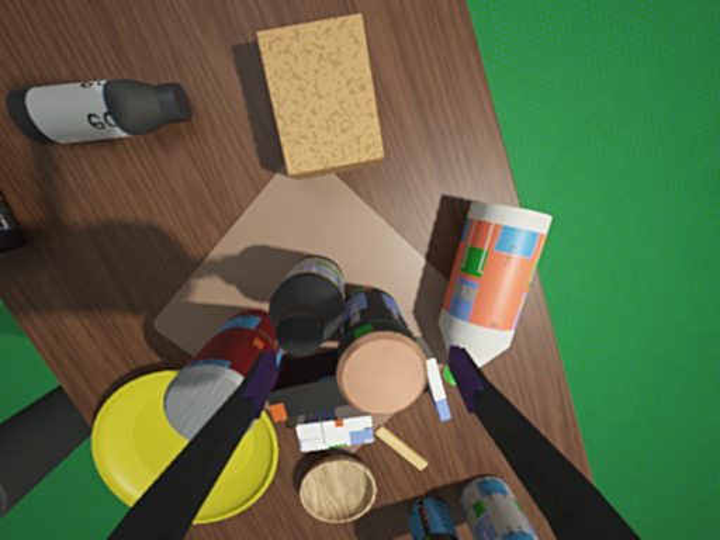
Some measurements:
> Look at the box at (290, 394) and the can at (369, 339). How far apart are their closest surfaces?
~12 mm
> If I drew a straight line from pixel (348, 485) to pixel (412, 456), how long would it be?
~88 mm
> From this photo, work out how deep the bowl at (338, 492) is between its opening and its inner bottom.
~19 mm
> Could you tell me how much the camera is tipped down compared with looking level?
~77 degrees
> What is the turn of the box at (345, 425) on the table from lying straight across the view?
~6 degrees
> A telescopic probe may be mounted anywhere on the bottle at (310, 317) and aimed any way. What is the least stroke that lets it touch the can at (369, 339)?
~6 mm
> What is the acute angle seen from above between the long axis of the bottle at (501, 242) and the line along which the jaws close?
~77 degrees
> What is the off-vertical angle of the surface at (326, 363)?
~0 degrees
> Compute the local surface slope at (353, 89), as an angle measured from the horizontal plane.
~0 degrees
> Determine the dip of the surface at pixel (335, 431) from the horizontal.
~0 degrees
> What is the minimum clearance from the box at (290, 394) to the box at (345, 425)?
~26 mm
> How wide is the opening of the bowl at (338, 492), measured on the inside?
~82 mm
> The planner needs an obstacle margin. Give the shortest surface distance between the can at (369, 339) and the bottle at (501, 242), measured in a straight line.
~35 mm
